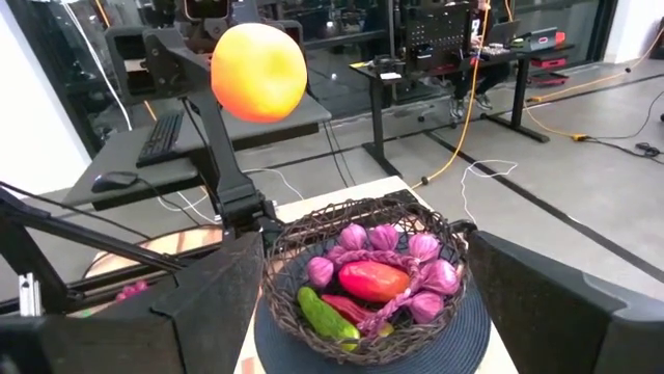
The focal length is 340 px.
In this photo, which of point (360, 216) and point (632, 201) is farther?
point (632, 201)

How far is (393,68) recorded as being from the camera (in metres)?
2.400

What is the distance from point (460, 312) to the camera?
519mm

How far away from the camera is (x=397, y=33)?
352.3cm

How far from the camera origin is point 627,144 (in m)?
2.661

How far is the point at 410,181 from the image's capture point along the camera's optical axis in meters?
2.559

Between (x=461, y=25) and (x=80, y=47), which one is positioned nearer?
(x=461, y=25)

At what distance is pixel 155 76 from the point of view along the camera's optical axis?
29.5cm

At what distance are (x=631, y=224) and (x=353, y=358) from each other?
217.8cm

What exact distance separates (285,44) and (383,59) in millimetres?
2524

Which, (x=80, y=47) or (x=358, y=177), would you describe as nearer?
(x=358, y=177)

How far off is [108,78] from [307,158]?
80.02 inches

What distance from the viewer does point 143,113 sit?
329.9 cm

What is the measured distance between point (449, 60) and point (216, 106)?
207.3 centimetres

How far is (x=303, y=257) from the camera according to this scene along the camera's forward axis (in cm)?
63.5

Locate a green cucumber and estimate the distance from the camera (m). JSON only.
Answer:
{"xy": [327, 318], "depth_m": 0.460}

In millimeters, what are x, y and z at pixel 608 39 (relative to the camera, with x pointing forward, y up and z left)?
(4404, 1938, -3570)

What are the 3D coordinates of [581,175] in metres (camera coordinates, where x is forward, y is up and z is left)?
(2.360, 0.082, -1.721)

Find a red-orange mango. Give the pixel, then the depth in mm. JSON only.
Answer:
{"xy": [370, 281], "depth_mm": 508}
